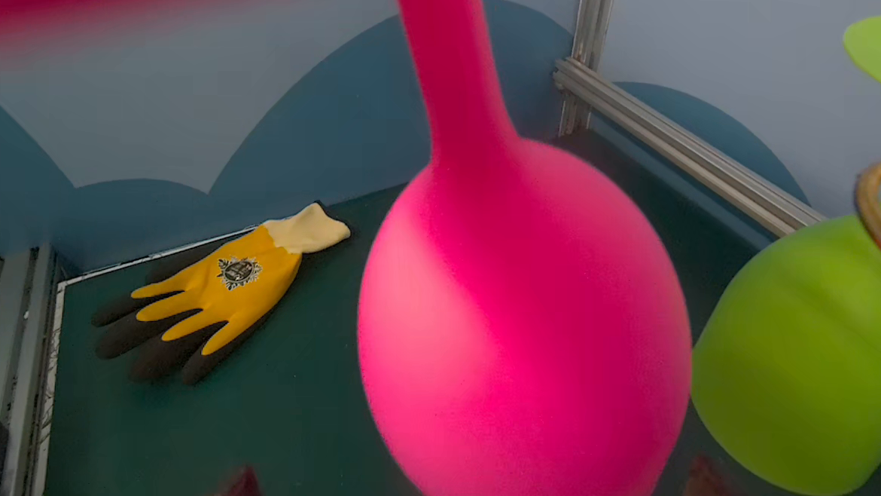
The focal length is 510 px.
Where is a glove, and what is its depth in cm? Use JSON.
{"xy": [190, 316], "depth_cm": 47.3}
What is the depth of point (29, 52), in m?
0.489
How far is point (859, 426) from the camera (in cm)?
20.1
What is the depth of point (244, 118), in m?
0.622
